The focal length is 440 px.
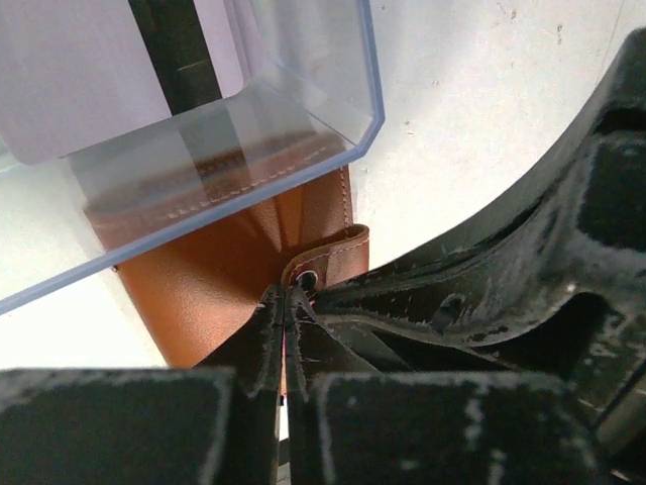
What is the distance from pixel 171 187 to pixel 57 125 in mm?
37

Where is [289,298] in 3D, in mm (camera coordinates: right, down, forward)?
(-11, 17, 133)

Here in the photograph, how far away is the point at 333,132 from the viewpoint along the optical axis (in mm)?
144

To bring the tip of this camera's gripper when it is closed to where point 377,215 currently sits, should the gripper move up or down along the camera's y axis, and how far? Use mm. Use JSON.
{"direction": "up", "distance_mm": 30}

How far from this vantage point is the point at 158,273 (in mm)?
131

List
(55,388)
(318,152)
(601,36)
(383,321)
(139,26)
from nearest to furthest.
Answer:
(55,388) → (139,26) → (383,321) → (318,152) → (601,36)

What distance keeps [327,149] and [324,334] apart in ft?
0.222

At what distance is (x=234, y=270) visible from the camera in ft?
0.458

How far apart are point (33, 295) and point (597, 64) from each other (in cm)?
22.6

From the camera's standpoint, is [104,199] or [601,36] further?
[601,36]

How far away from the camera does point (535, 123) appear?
188 millimetres

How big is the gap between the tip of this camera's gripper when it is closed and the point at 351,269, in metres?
0.028

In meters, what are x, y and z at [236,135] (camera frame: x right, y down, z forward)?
(-0.025, -0.031, 0.126)

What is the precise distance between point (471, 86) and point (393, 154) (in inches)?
1.47

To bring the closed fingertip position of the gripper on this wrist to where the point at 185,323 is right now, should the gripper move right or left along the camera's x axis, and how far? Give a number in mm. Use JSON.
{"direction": "left", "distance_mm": 33}

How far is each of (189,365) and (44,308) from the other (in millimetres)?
50

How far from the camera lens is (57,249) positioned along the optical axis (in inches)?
4.81

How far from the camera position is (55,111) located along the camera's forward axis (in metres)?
0.088

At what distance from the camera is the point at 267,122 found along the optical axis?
13.0 centimetres

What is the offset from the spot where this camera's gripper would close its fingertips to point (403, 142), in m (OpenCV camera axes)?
(0.042, -0.056, 0.013)

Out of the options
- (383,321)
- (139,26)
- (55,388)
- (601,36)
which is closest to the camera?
(55,388)

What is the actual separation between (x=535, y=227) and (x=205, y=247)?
0.308 feet

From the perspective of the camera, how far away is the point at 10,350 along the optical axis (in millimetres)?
132

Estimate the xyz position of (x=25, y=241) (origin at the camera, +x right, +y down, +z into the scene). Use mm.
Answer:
(-85, 0, 117)

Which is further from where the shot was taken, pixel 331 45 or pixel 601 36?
pixel 601 36

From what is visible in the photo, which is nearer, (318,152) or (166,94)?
(166,94)

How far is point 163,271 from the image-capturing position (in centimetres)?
13.1
